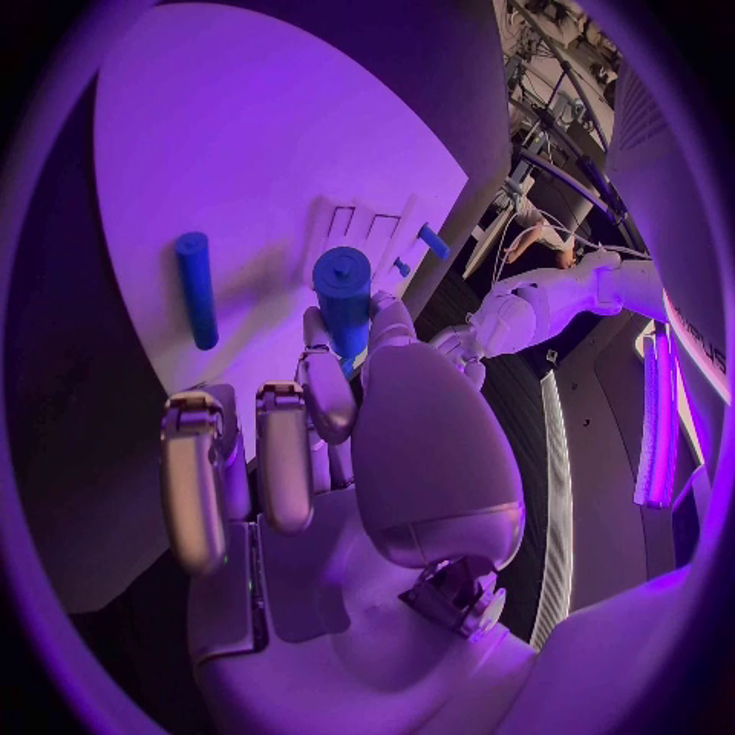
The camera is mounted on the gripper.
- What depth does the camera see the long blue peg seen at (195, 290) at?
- 0.069 meters, roughly.
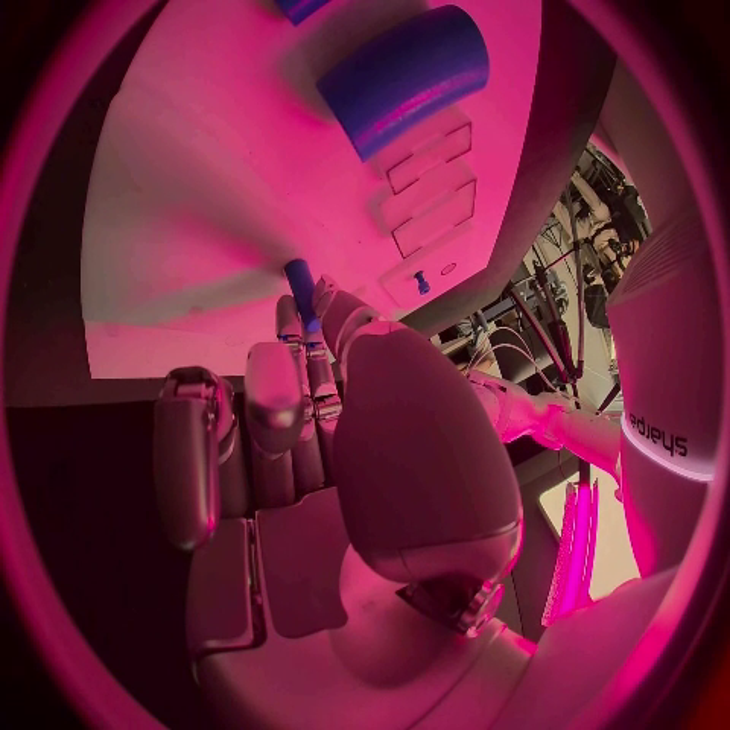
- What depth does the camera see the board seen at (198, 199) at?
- 0.067 meters, roughly.
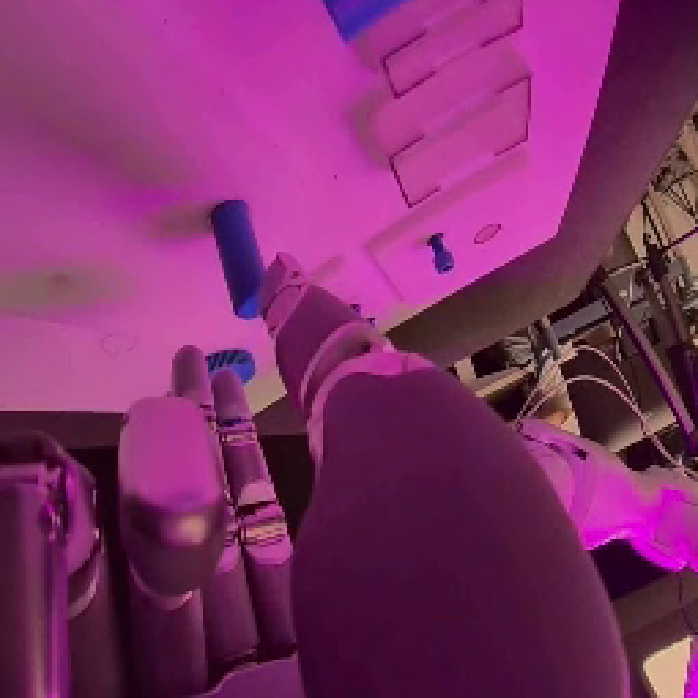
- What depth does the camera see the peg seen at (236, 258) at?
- 0.135 meters, roughly.
